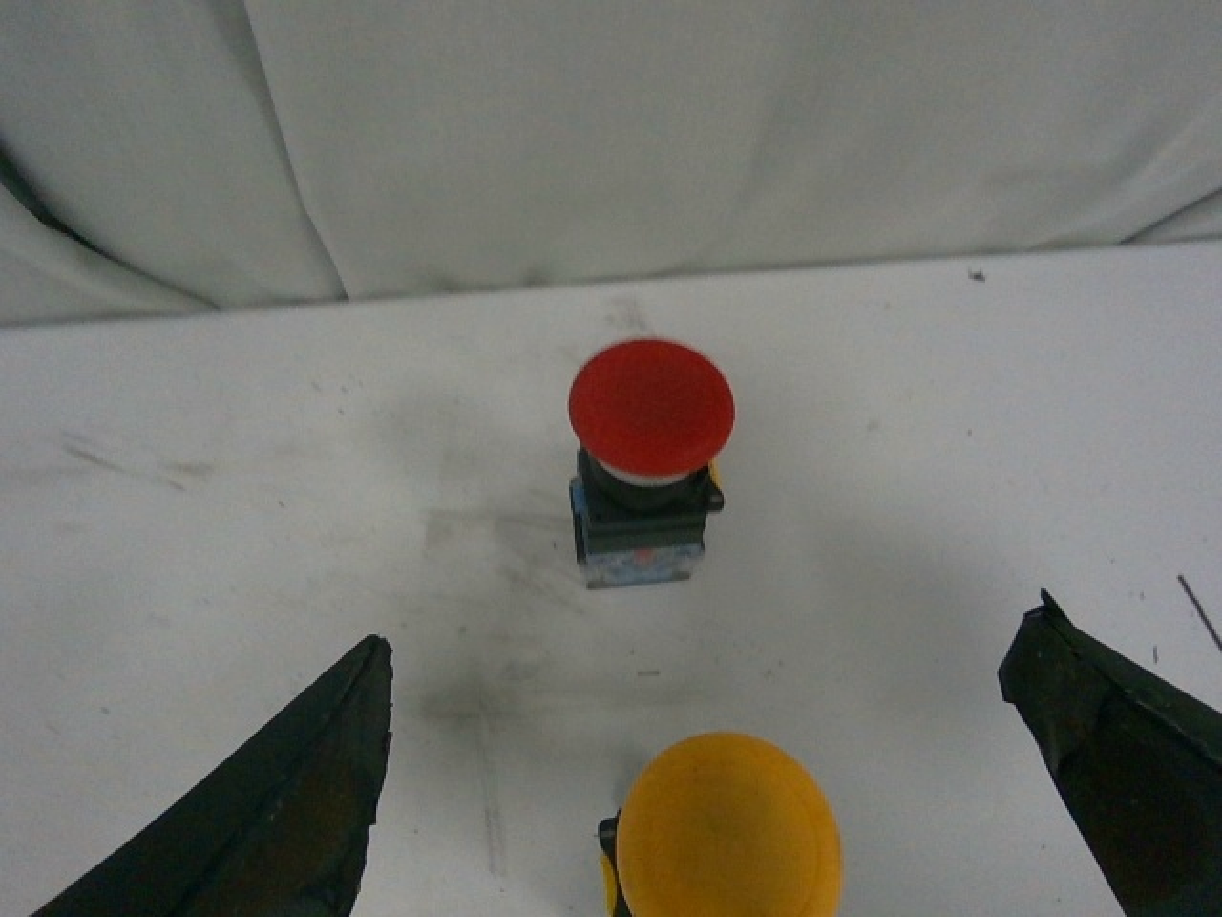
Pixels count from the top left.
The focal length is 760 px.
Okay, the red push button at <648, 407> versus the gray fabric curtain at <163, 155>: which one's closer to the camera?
The red push button
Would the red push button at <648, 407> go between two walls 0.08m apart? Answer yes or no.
Yes
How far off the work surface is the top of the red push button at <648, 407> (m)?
0.075m
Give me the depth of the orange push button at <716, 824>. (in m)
0.126m
